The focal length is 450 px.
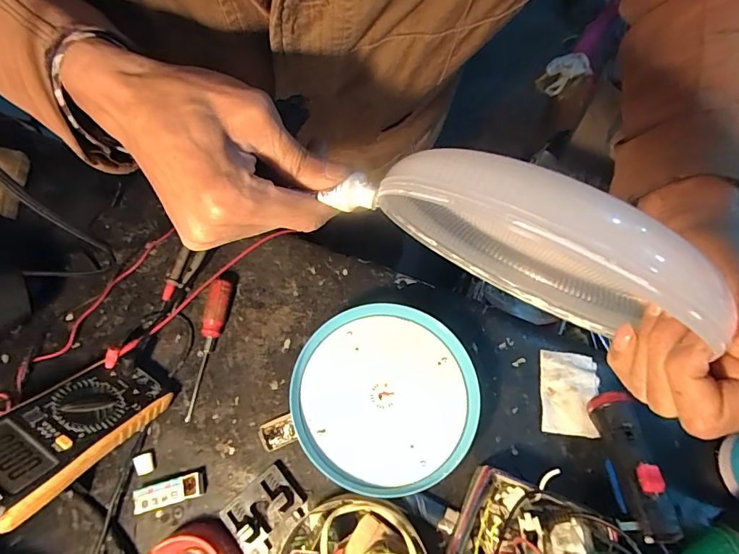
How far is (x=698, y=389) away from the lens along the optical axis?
0.680 feet

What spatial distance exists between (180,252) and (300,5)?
372 millimetres

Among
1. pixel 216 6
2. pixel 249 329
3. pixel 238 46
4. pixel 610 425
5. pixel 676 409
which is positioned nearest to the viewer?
pixel 676 409

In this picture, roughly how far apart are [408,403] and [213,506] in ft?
0.717

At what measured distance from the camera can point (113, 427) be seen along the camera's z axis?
0.417 meters

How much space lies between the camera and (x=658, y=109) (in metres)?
0.272

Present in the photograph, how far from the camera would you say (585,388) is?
49.1 centimetres

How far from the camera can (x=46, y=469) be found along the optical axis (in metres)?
0.368

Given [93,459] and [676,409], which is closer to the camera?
[676,409]

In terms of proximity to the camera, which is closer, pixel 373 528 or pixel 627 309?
pixel 627 309

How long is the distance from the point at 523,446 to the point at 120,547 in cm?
40.1

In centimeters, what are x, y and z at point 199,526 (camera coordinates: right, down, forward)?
(-16.7, 24.5, 44.4)

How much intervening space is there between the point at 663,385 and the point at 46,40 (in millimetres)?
363

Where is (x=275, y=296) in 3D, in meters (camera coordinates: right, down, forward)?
(-0.112, 0.023, 0.538)

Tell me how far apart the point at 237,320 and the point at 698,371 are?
43.9 centimetres

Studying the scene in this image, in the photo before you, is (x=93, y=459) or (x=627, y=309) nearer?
(x=627, y=309)

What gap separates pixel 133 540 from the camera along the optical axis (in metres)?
0.437

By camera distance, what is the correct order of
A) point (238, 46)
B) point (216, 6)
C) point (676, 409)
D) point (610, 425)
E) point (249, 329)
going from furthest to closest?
1. point (249, 329)
2. point (610, 425)
3. point (238, 46)
4. point (216, 6)
5. point (676, 409)

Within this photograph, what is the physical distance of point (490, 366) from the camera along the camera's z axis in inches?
20.17

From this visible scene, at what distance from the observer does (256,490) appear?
17.74 inches

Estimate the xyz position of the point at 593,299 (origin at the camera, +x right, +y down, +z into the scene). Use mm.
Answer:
(149, 15, 303)

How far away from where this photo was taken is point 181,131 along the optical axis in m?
0.227

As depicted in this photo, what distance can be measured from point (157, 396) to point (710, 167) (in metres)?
0.483
